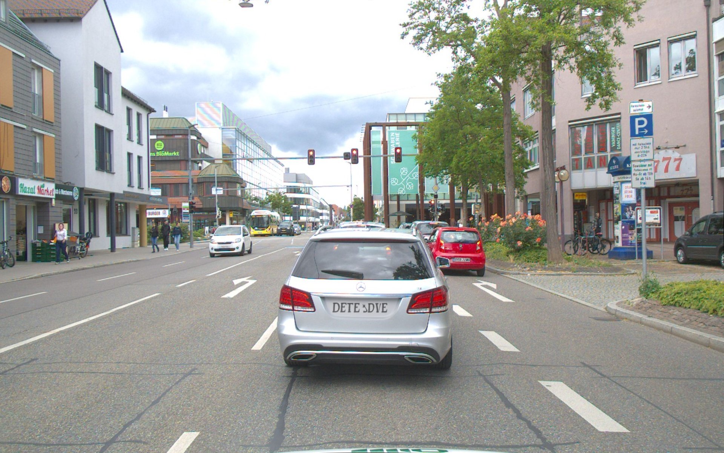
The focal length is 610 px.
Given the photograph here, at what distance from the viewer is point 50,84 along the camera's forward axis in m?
27.3

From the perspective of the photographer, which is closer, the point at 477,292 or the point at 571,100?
the point at 477,292

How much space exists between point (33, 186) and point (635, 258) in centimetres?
2514

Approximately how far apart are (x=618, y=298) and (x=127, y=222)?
1527 inches

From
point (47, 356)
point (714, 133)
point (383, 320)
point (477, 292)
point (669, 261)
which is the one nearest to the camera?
point (383, 320)

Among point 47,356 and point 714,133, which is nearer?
point 47,356

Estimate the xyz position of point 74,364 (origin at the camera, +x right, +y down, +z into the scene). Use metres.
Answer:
(-3.17, 1.46, 6.58)

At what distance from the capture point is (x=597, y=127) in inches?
1437

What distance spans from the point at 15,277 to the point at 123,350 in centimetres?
1457

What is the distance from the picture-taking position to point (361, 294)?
561 centimetres

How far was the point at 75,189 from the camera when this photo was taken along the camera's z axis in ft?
96.8

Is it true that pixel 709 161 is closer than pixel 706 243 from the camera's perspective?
No

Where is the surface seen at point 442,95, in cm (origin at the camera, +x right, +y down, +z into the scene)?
(458, -749, 3754)

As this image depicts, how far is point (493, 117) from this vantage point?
3209 cm

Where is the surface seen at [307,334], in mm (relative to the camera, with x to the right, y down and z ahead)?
(-563, 987, 5660)

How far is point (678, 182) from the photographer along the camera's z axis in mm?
34336

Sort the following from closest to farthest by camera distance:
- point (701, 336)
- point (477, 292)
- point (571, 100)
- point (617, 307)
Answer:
point (701, 336), point (617, 307), point (477, 292), point (571, 100)

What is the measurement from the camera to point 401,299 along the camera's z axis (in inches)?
224

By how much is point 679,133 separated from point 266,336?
3110cm

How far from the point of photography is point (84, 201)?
103ft

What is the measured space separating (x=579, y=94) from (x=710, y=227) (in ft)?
57.7

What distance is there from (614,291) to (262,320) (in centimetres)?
866

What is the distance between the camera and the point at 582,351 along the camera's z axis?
7.52 metres
